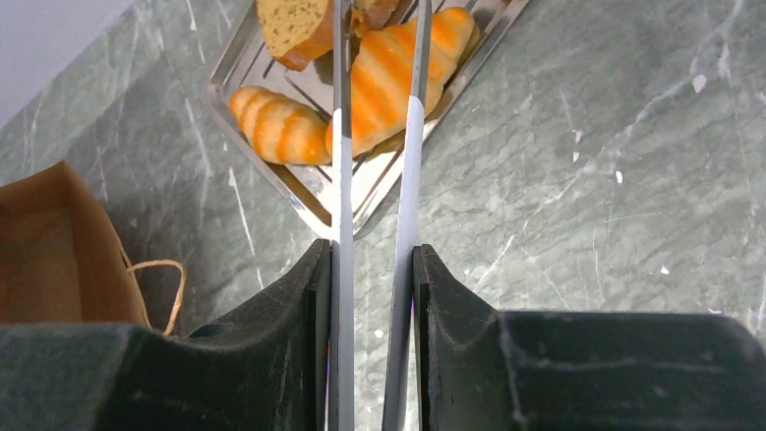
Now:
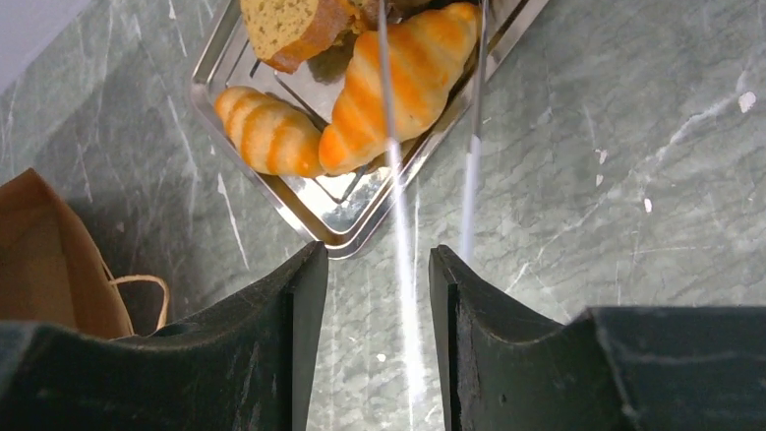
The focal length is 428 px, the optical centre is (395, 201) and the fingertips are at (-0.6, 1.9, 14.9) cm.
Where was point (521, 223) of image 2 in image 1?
[507, 199]
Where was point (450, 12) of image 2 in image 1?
[445, 15]
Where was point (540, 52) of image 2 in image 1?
[521, 47]
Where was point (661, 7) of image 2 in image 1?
[623, 6]
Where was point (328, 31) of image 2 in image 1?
[335, 32]
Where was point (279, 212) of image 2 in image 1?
[286, 199]
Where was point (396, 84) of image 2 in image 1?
[397, 77]
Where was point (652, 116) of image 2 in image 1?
[619, 98]
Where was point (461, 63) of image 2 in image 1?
[455, 59]
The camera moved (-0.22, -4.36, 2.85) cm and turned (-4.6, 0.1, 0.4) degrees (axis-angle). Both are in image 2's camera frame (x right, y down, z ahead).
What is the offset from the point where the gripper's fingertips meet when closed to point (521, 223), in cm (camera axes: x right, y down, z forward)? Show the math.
In image 1: (507, 199)
Lens distortion: small
Corrected for the turn = (507, 199) rotated by (4.6, -0.1, -0.4) degrees = (506, 164)
Shift in y = 164 - 223 = -59 px
Pixels from centre = 164 - 201 = -37 px
Depth = (focal length * move down - pixels from centre * move ahead) / shift = (428 * (-4.36) - (-37) * 2.85) / (-59) = (-1866.08 - (-105.45)) / (-59) = -1760.63 / (-59) = 29.8 cm
Right of the camera = (x - centre x) * depth / focal length = (521 - 395) * 29.8 / 428 = 8.8 cm
Down from the camera = (y - centre y) * depth / focal length = (223 - 201) * 29.8 / 428 = 1.5 cm
Offset = (right, down, depth) - fingertips = (8.8, 1.5, 29.8) - (-0.6, 1.9, 14.9) = (9.4, -0.4, 14.9) cm
Would the fingertips close on that exact spot? no
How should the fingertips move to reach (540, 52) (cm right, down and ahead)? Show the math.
In image 1: (521, 47)
Lens distortion: small
Corrected for the turn = (521, 47) rotated by (4.6, -0.1, -0.4) degrees = (523, 6)
Shift in y = 6 - 52 = -46 px
Pixels from centre = 6 - 201 = -195 px
Depth = (focal length * move down - pixels from centre * move ahead) / shift = (428 * (-4.36) - (-195) * 2.85) / (-46) = (-1866.08 - (-555.75)) / (-46) = -1310.33 / (-46) = 28.5 cm
Right of the camera = (x - centre x) * depth / focal length = (540 - 395) * 28.5 / 428 = 9.7 cm
Down from the camera = (y - centre y) * depth / focal length = (52 - 201) * 28.5 / 428 = -9.9 cm
Offset = (right, down, depth) - fingertips = (9.7, -9.9, 28.5) - (-0.6, 1.9, 14.9) = (10.3, -11.8, 13.6) cm
Would the fingertips close on that exact spot? no
